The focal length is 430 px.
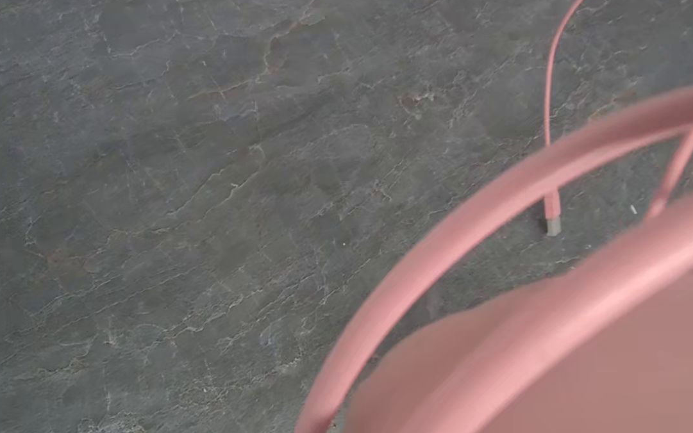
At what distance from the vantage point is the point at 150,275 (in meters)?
0.341

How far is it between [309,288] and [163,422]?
141mm

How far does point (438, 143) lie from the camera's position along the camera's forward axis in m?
0.412

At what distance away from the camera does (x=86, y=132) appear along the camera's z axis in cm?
37.8

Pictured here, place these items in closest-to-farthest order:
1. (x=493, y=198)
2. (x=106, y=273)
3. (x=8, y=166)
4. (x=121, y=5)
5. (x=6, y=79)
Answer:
(x=493, y=198) → (x=106, y=273) → (x=8, y=166) → (x=6, y=79) → (x=121, y=5)

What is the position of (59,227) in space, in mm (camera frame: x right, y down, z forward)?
(-232, 10, 347)

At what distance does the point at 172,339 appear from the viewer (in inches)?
12.81

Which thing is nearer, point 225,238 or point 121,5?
point 225,238

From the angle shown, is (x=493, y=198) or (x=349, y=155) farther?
(x=349, y=155)

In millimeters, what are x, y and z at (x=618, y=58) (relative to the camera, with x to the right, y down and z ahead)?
(292, -156, 473)

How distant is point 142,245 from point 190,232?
0.039 meters

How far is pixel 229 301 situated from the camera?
1.114 ft

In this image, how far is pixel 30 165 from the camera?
14.28 inches

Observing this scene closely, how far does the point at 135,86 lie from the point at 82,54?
0.191 feet

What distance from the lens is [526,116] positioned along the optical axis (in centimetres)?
43.3

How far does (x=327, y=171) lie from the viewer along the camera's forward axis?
0.389 m

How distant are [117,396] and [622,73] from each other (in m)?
0.556
